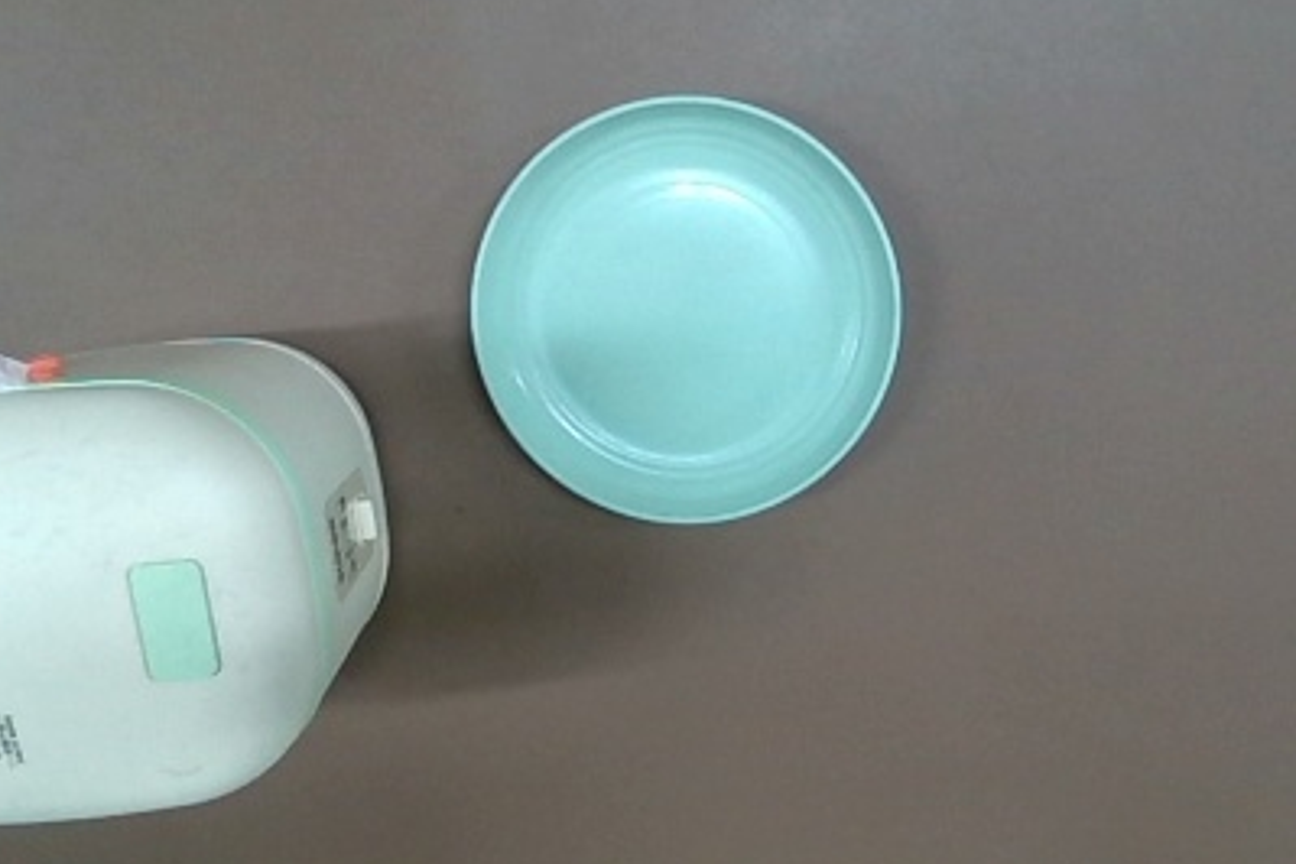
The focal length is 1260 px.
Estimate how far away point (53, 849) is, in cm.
65.9
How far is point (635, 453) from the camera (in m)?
0.61
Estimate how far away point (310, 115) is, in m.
0.58
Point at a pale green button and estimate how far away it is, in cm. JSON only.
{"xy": [167, 589], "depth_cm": 43.7}
